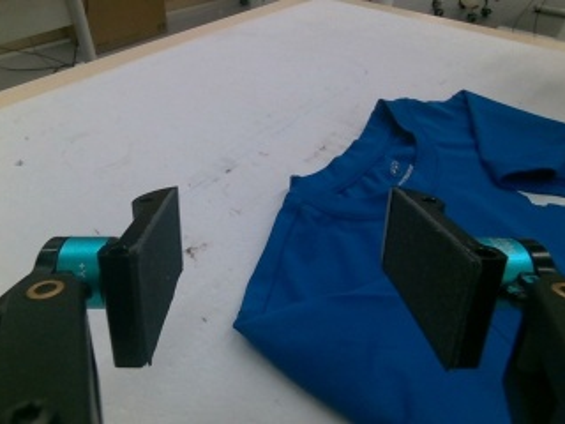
distance camera the spot at pixel 331,181
Use inches.
Answer:
Roughly 10.1 inches from the viewpoint.
i need the depth for the spot at pixel 558,142
Use inches.
Answer:
Somewhere near 12.2 inches.
The spot at pixel 235,126 is how far from the camera in inches?
Answer:
The camera is 12.1 inches from the spot at pixel 235,126.
the spot at pixel 115,136 further than 21 inches from cam
(Y/N)
Answer:
N.
How far does the camera sit from the spot at pixel 343,166 in inches?
Answer:
The depth is 10.6 inches.
